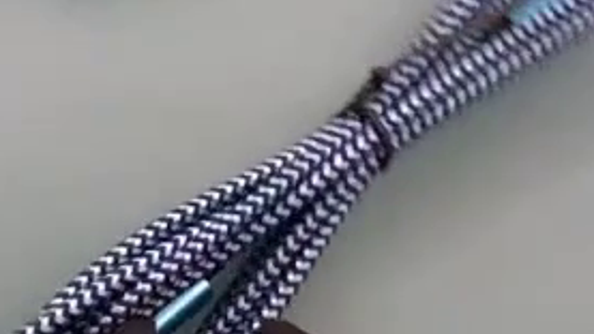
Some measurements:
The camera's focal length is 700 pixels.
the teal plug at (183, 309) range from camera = 11.3 cm
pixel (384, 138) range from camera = 13.7 cm
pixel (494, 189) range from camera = 15.3 cm
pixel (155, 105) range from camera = 13.7 cm
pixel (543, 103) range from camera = 16.4 cm
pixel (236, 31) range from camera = 14.8 cm
